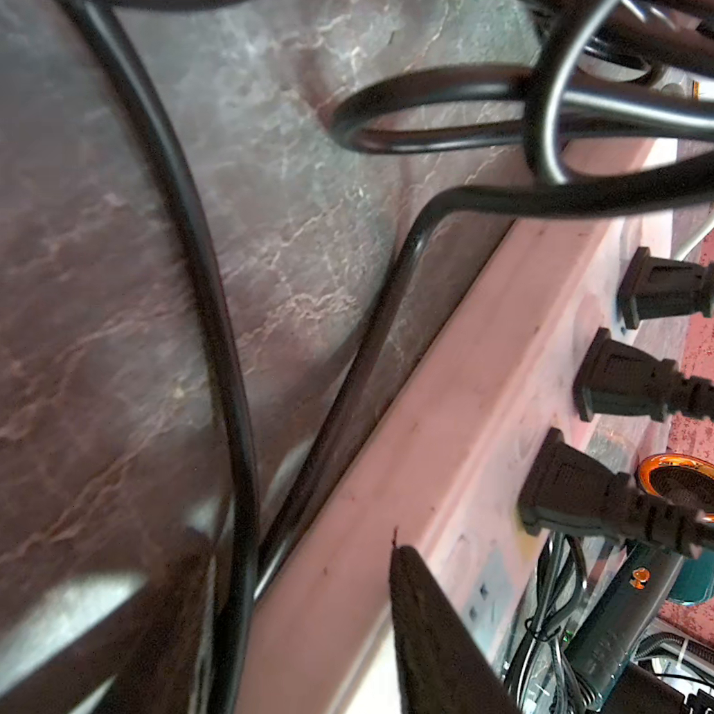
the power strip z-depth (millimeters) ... 106
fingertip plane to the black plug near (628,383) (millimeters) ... 57
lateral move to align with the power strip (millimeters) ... right by 29
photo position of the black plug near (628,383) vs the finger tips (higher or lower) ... higher
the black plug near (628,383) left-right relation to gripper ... right
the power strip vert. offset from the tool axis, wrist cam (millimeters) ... up by 6
